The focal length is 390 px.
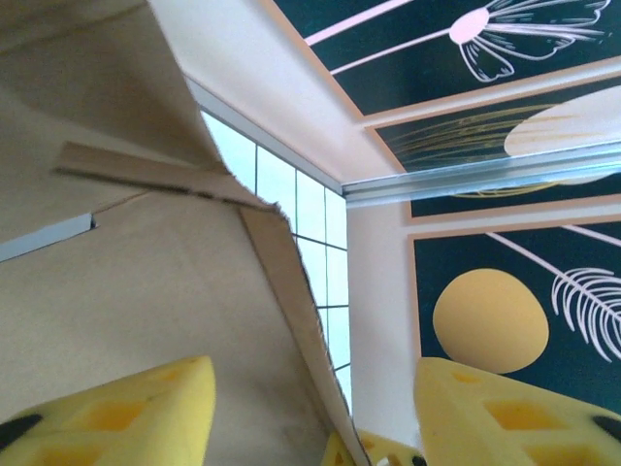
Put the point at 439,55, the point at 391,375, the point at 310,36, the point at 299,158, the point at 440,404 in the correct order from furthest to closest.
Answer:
the point at 391,375, the point at 299,158, the point at 439,55, the point at 310,36, the point at 440,404

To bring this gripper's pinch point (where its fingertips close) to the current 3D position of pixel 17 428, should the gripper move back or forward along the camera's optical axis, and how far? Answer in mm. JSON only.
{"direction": "back", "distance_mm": 33}

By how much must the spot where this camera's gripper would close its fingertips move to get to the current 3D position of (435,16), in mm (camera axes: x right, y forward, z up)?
(104, 224, 217)

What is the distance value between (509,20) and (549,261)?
0.44 m

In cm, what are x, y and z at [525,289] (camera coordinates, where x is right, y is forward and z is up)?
(36.3, 63.7, -9.1)

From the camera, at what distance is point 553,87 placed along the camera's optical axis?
1.408 ft

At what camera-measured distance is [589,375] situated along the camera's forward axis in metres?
0.58

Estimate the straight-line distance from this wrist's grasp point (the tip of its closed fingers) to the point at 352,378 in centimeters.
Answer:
63.1

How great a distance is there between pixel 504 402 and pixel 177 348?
148mm

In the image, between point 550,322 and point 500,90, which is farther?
point 550,322

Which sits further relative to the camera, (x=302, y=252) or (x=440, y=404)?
(x=302, y=252)

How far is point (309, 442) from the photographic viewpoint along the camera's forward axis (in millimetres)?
209

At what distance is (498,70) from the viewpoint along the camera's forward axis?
0.40m

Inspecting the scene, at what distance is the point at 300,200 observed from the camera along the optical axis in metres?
0.55

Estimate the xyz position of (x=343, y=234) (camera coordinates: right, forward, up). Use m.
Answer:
(0.064, 0.700, 0.001)

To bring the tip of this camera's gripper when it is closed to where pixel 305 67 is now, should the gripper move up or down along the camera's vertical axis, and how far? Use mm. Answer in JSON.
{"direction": "up", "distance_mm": 202}

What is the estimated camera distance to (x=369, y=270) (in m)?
0.76

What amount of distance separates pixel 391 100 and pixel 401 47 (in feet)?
0.33

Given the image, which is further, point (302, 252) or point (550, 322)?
point (550, 322)

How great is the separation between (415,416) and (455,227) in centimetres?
34.4

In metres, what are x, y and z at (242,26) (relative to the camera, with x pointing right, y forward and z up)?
(-0.056, 0.322, 0.176)

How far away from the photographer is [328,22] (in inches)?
12.71

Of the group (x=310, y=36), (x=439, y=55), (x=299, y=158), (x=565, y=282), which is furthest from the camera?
(x=565, y=282)

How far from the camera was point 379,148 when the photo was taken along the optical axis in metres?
0.59

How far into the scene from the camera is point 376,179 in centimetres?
74.0

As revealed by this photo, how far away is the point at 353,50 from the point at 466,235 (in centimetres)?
44.4

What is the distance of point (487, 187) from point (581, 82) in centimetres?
27.2
